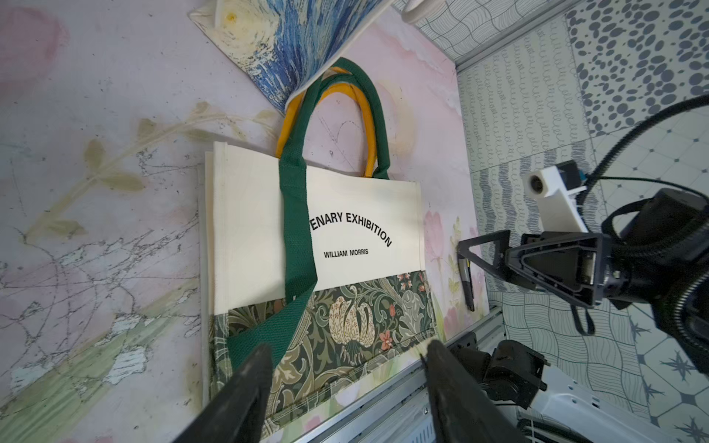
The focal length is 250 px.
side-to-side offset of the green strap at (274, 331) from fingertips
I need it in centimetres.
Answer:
6.9 centimetres to the left
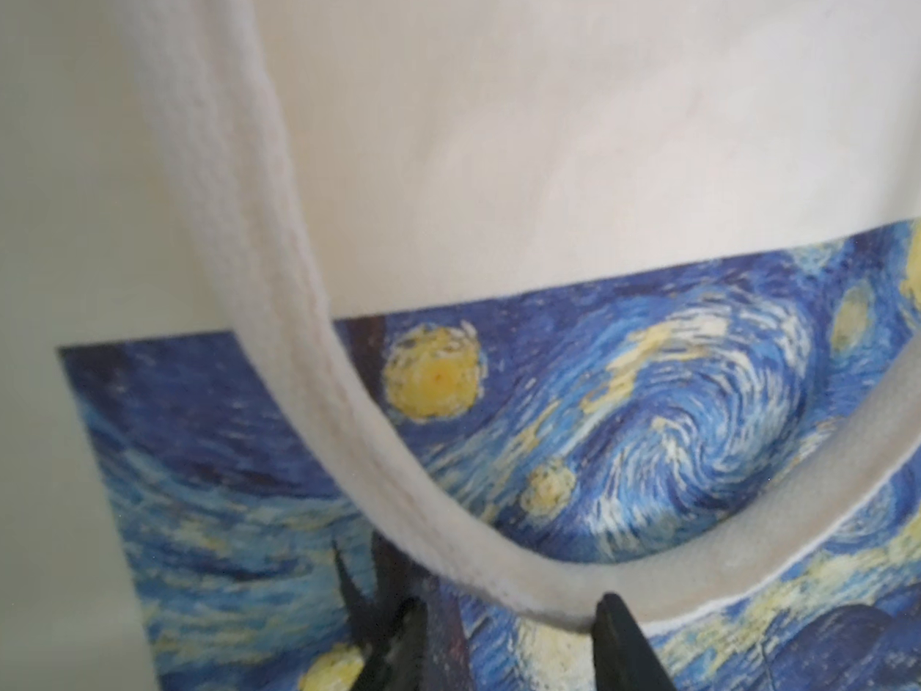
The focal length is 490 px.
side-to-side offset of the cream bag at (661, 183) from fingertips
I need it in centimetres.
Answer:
3.0 centimetres to the right
